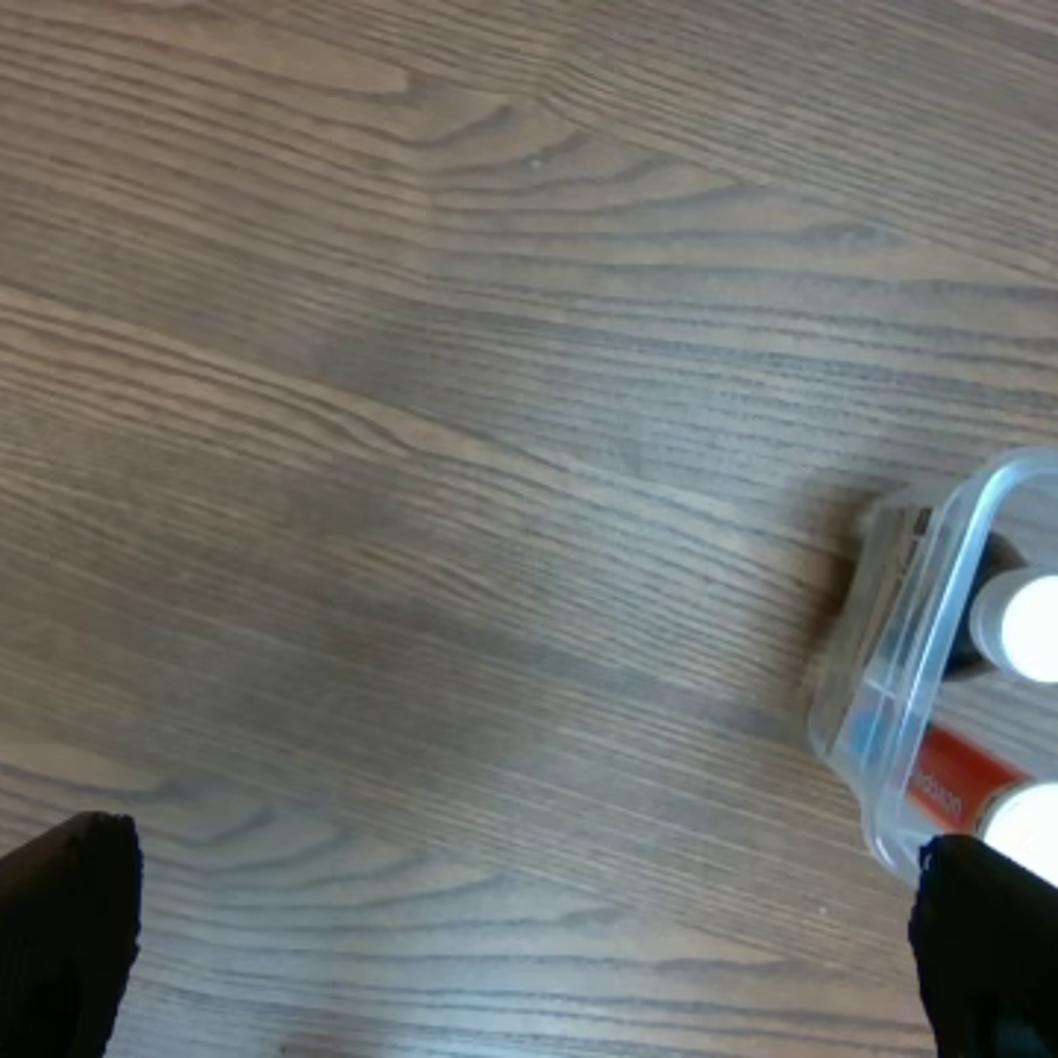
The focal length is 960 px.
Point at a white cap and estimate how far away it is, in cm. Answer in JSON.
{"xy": [1038, 615], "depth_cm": 25.7}
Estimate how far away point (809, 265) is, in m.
0.367
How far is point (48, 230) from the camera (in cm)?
35.6
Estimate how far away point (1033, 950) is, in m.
0.074
